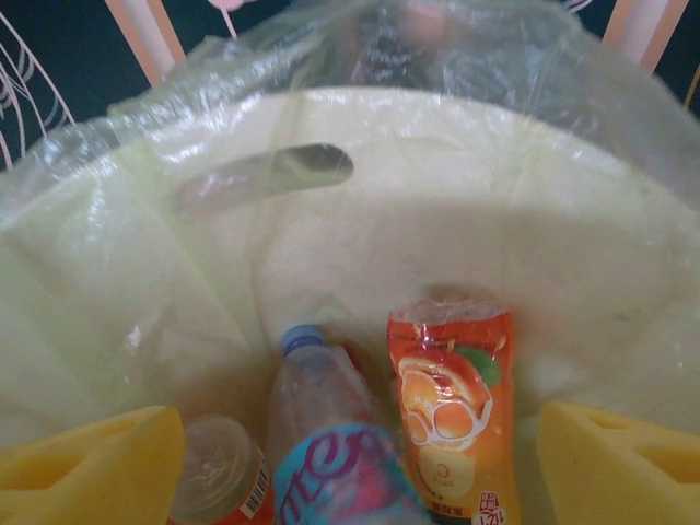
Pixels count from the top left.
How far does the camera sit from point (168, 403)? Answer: About 24.8 cm from the camera.
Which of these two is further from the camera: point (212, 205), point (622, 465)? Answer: I think point (212, 205).
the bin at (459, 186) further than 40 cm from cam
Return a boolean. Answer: false
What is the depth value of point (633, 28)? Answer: Close to 28.5 cm.
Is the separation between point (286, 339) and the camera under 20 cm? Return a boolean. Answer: false
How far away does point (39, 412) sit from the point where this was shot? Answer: Its depth is about 17.4 cm.
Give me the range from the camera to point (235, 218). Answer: Close to 21.9 cm.
